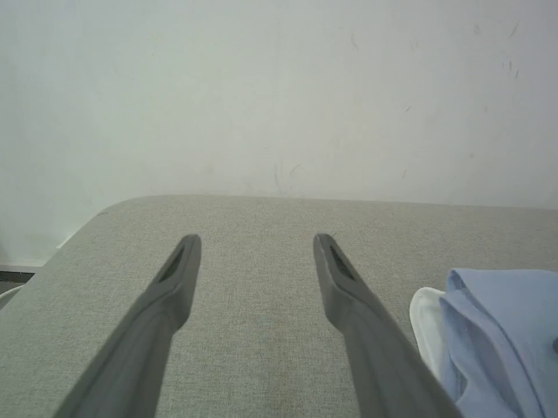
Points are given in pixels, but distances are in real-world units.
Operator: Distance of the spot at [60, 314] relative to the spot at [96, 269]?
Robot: about 0.060 metres
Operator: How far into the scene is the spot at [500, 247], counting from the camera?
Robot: about 0.337 metres
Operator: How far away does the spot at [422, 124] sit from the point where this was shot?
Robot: about 0.558 metres
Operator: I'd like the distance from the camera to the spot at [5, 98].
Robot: about 0.515 metres
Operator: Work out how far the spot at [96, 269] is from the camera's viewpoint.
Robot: about 0.306 metres
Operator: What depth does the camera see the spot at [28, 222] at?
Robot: about 0.691 metres
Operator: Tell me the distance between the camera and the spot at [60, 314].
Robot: about 0.255 metres
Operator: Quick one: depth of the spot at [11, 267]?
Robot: about 0.767 metres
